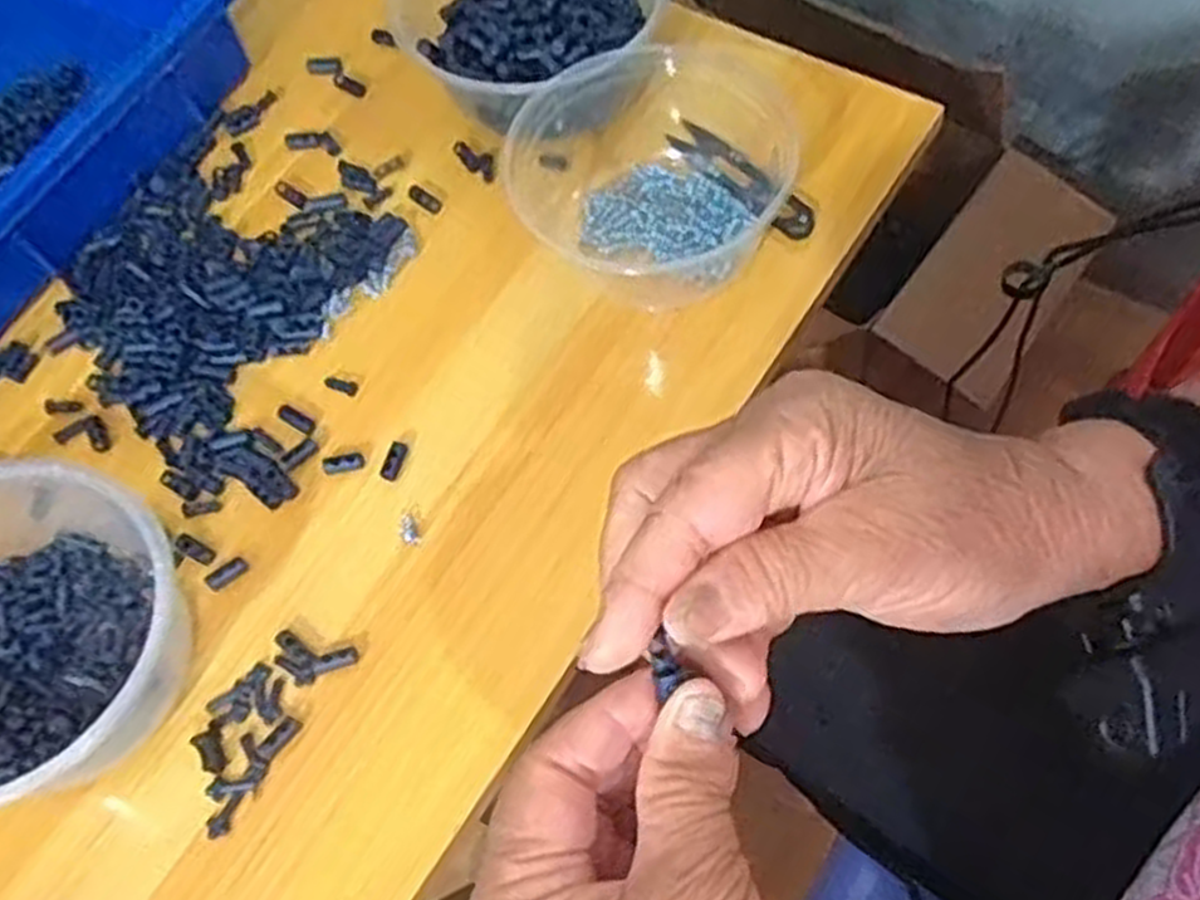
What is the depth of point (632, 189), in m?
0.472
